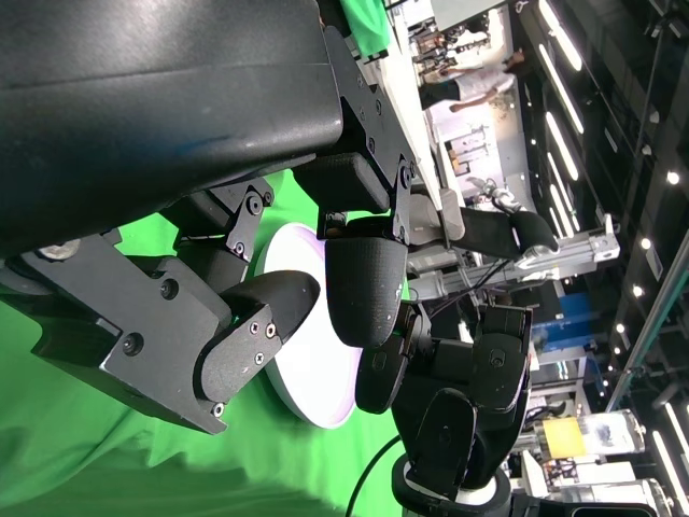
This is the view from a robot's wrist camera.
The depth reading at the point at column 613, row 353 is 16.3 feet.
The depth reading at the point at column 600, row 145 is 16.7 feet.
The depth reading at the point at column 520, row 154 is 17.8 feet.
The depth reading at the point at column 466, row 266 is 9.0 feet.
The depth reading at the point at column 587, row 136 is 16.7 feet.
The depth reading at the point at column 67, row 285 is 0.2 feet.
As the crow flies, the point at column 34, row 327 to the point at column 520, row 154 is 19.4 feet.
